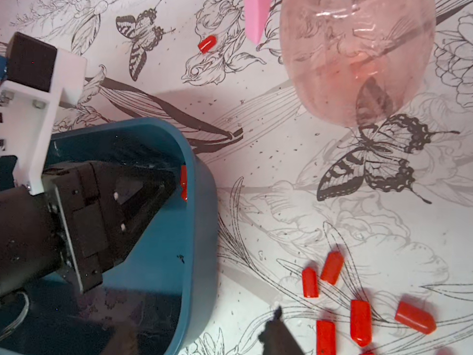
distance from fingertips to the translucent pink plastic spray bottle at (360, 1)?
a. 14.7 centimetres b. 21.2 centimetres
a. 14.7 centimetres
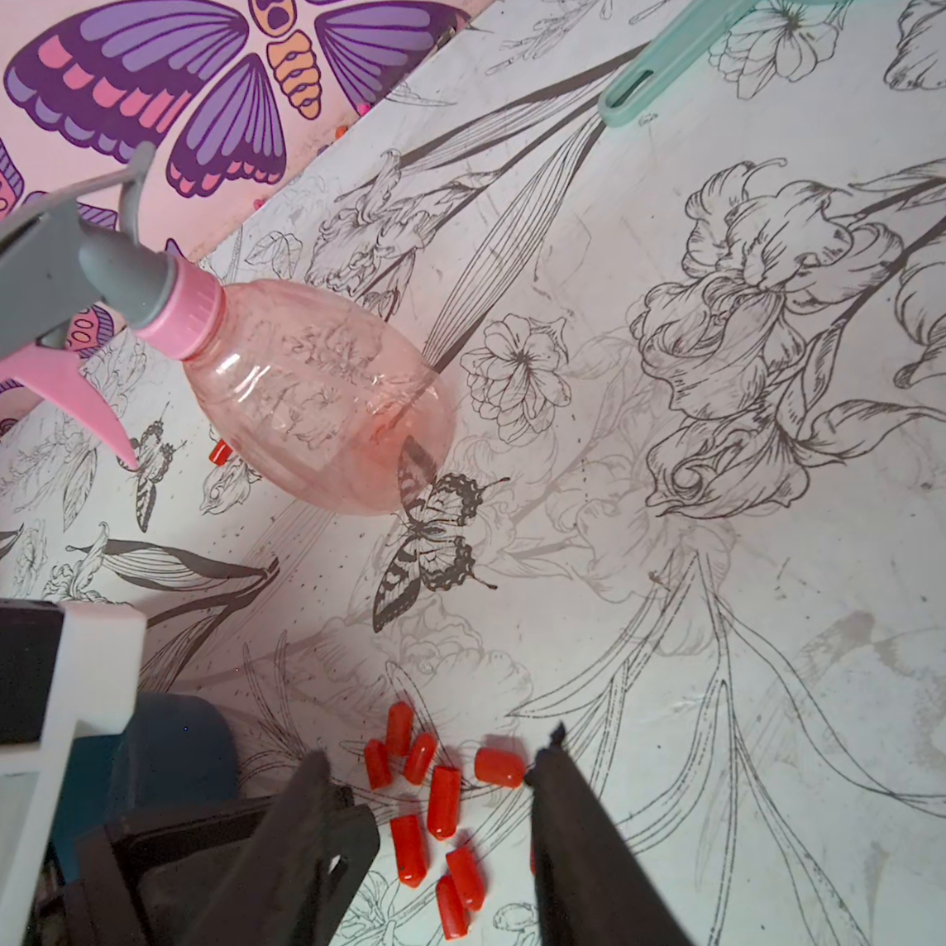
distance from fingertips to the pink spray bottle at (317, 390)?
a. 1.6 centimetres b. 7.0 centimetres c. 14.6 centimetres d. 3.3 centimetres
c. 14.6 centimetres
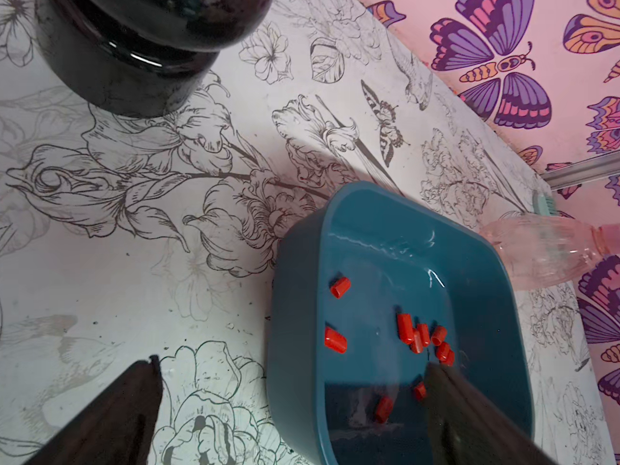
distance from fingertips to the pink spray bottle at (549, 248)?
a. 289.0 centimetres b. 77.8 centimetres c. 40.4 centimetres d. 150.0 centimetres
c. 40.4 centimetres
